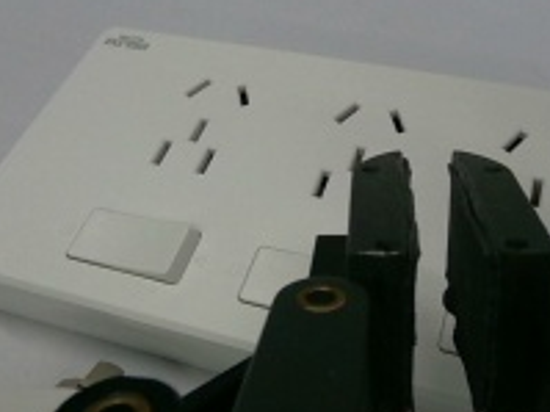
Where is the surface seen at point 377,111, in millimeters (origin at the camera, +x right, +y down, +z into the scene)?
(27, -25, 155)

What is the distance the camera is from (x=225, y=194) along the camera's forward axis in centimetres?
15.0

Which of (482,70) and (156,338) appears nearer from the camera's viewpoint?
(156,338)

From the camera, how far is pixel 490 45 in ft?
0.63

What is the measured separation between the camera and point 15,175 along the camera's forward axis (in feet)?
0.55

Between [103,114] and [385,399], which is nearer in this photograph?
[385,399]

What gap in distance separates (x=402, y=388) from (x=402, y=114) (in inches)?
3.62

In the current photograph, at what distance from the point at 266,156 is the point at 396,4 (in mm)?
98

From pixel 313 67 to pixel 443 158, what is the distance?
4.8cm

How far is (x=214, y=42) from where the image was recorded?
0.595ft

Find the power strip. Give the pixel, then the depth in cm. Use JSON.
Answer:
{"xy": [247, 175], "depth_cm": 15.2}

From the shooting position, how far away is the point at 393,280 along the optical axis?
73 mm

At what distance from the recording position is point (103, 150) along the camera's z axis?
0.543ft

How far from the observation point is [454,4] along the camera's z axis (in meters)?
0.21

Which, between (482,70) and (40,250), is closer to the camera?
(40,250)

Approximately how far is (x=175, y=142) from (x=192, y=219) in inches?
1.01

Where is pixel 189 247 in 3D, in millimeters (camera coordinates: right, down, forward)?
(-19, 9, 142)

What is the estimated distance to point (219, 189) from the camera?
0.15 m
